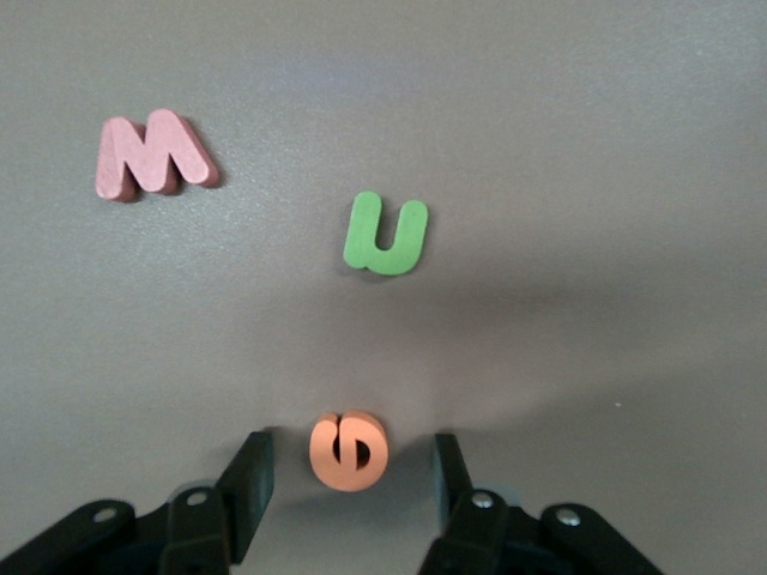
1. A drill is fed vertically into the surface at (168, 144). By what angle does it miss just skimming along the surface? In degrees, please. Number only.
89
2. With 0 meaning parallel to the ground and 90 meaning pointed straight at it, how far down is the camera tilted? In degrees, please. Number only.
85
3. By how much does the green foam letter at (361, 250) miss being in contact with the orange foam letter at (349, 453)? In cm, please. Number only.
4.6
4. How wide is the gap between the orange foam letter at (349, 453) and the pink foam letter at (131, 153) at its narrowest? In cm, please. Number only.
8.1
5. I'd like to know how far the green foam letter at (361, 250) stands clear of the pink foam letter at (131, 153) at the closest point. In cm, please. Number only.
4.3
